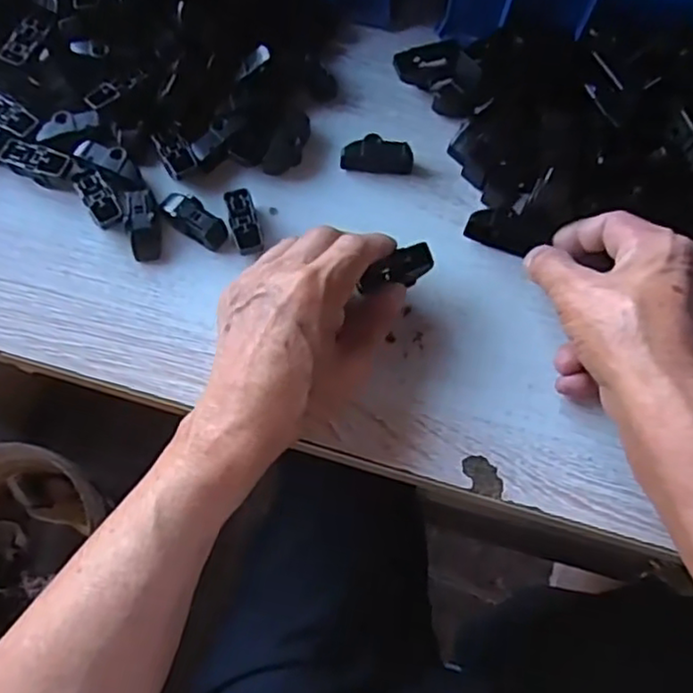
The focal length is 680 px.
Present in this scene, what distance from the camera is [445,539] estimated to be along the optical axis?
111.1cm

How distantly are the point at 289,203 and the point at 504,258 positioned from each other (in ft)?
0.465

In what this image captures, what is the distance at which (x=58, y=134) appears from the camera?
430 millimetres

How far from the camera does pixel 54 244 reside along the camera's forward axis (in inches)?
16.66

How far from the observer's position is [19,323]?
16.02 inches

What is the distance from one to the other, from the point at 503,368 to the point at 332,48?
0.259 metres

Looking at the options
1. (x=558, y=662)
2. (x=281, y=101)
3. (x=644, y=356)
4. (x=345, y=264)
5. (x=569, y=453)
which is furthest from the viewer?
(x=558, y=662)

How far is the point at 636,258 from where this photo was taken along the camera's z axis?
357 mm

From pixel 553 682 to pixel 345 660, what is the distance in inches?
18.17

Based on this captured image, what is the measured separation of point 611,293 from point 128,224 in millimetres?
281

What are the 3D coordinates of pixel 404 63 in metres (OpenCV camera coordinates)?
(0.039, -0.190, 0.457)

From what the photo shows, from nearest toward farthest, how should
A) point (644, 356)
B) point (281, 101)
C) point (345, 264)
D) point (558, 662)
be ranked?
1. point (644, 356)
2. point (345, 264)
3. point (281, 101)
4. point (558, 662)

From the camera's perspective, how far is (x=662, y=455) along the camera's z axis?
310 millimetres

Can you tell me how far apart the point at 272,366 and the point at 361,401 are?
7.7cm

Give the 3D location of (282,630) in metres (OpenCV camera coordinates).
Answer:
(-0.050, 0.220, 0.522)

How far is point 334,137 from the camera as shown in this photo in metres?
0.454

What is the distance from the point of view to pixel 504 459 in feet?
1.285

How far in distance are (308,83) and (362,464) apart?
25.8 cm

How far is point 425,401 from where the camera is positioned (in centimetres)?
40.2

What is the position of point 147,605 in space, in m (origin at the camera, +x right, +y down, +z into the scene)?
(-0.098, 0.128, 0.332)

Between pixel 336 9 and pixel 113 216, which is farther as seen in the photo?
pixel 336 9

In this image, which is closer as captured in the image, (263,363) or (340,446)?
(263,363)

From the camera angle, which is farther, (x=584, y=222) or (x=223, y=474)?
(x=584, y=222)
